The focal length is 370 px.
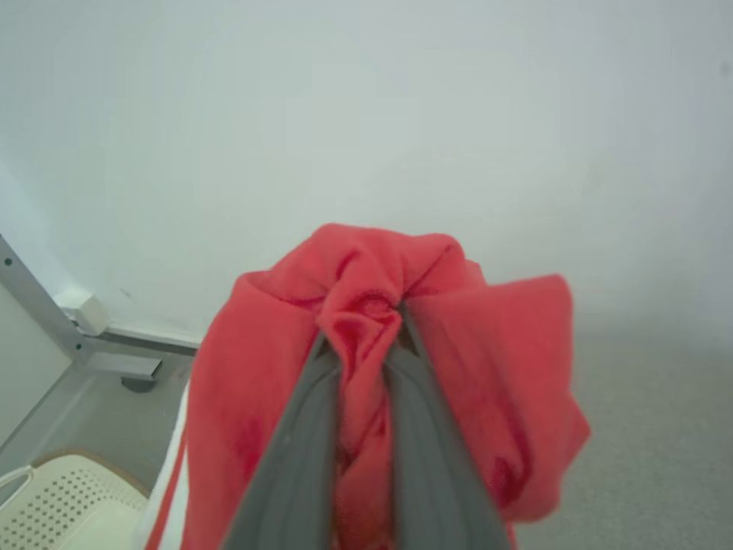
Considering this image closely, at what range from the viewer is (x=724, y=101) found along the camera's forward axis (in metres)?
0.34

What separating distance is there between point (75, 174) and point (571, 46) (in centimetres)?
68.9

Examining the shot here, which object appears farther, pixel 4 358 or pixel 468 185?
pixel 4 358

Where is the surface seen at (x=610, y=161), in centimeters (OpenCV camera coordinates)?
(26.0, -12.1, 39.7)

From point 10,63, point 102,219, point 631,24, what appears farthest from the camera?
point 102,219

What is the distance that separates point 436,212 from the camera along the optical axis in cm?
47.7

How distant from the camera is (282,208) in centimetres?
52.5

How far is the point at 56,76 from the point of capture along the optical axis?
0.48m

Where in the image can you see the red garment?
(254, 366)

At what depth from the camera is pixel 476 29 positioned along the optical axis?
0.36m

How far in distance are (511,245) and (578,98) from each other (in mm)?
176

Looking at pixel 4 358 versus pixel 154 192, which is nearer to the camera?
pixel 154 192

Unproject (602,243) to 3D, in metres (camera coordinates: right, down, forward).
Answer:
(0.287, -0.039, 0.450)

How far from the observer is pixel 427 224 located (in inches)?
19.23

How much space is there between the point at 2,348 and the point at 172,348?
282 mm

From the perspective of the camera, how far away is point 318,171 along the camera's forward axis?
1.576 ft

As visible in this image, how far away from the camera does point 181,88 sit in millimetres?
455

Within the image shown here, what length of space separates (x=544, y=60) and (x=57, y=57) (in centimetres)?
58.5
